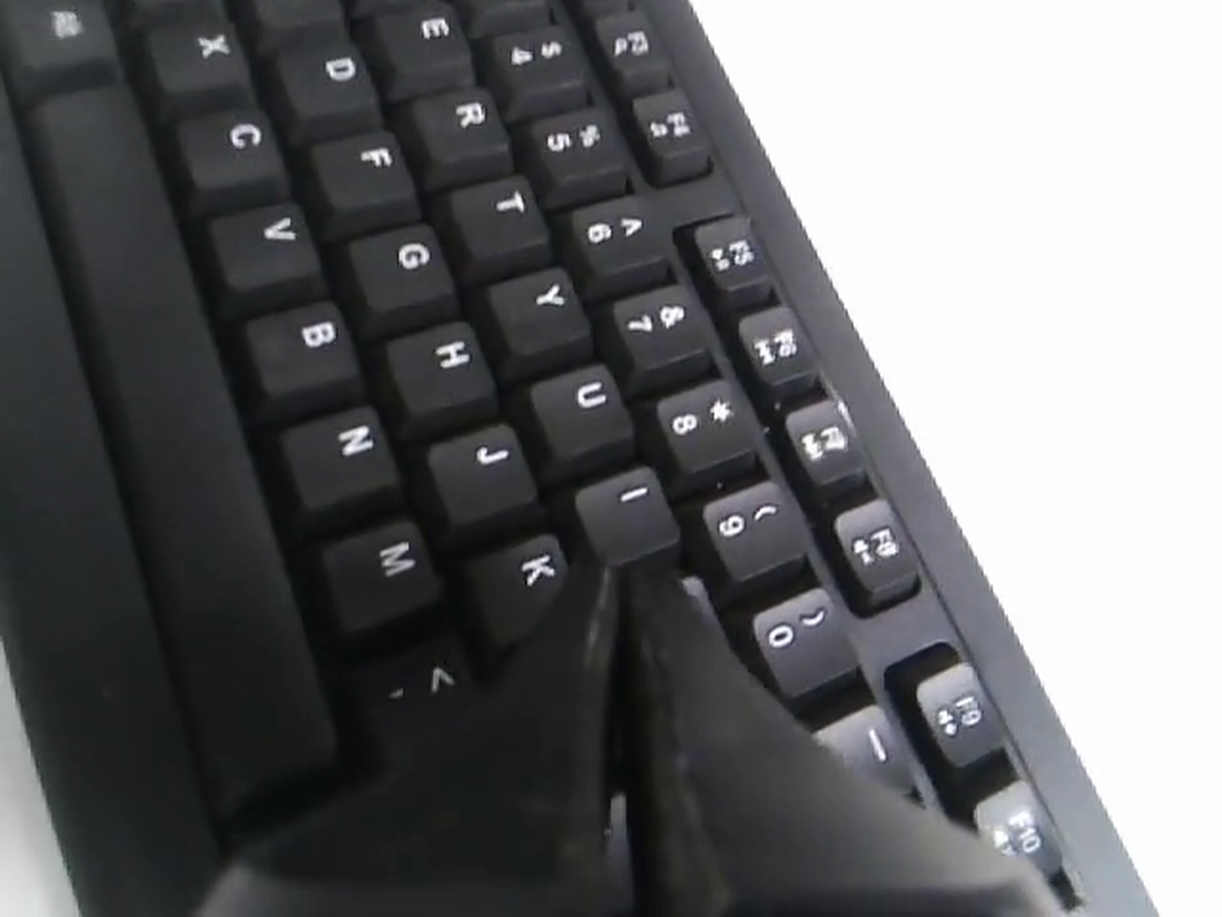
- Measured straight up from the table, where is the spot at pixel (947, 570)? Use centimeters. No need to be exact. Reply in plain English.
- It's 2 centimeters up.
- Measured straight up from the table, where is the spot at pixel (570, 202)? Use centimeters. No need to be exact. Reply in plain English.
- Its height is 2 centimeters.
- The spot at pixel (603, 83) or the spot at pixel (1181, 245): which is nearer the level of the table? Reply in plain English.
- The spot at pixel (1181, 245) is lower.
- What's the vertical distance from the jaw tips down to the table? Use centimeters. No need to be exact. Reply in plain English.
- I'd estimate 4 centimeters.
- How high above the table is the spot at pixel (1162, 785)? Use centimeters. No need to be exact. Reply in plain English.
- It's 0 centimeters up.
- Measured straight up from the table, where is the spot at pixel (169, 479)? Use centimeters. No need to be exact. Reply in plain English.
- Its height is 2 centimeters.
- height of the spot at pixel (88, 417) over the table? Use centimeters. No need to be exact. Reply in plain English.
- Its height is 2 centimeters.
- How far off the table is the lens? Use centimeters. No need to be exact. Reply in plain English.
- The camera is at 16 centimeters.
